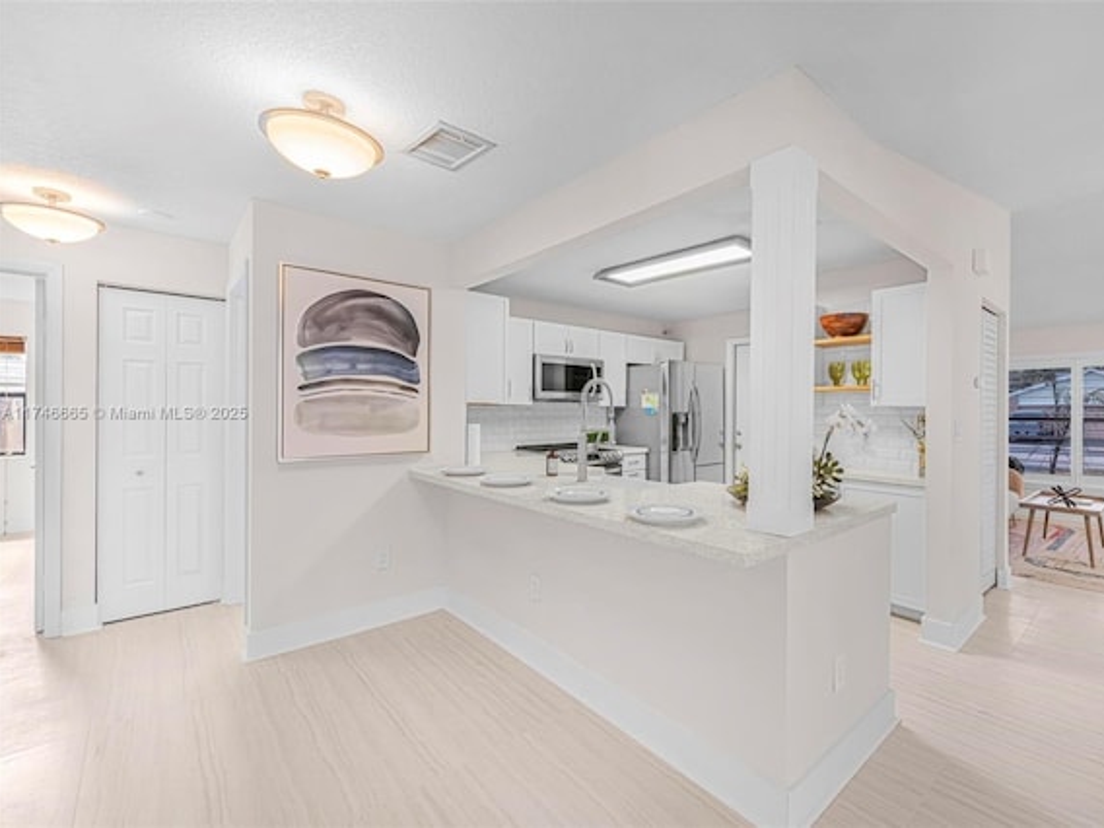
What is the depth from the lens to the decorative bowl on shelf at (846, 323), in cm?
402.3
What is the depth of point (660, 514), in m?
1.918
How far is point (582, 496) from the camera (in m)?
2.326
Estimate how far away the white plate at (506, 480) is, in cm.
275.8
